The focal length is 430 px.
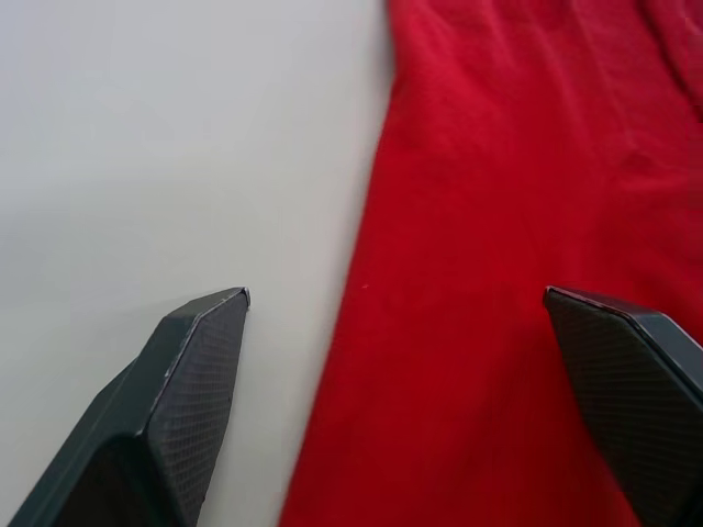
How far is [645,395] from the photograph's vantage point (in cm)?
6.6

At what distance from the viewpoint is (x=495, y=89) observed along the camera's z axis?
13.7 cm

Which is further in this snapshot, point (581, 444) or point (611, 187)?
point (611, 187)

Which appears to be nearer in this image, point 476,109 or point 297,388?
point 297,388

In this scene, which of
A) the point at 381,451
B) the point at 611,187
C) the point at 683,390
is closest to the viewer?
the point at 683,390

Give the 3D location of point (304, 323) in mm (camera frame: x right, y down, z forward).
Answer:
(-11, 14, 103)

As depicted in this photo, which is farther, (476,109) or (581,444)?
(476,109)

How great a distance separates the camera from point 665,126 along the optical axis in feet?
0.457

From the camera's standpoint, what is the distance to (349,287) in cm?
10.8

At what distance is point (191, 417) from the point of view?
0.065 meters

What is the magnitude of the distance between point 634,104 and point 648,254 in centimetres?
5.8

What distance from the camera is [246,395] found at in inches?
3.65

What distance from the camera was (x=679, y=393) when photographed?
0.061 meters

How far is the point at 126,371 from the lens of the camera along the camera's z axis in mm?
67

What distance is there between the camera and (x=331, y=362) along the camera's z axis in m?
0.096

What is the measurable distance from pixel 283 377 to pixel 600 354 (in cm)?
6.3

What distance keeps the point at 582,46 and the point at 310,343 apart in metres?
0.140

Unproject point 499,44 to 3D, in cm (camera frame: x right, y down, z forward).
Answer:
(5.0, -7.4, 14.6)

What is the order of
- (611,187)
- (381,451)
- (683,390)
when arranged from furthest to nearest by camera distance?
(611,187) → (381,451) → (683,390)

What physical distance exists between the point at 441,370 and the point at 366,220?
1.82 inches

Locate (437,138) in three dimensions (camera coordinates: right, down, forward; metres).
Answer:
(0.025, -0.036, 0.126)

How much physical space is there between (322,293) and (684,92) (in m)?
0.161

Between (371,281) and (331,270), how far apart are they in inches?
0.53
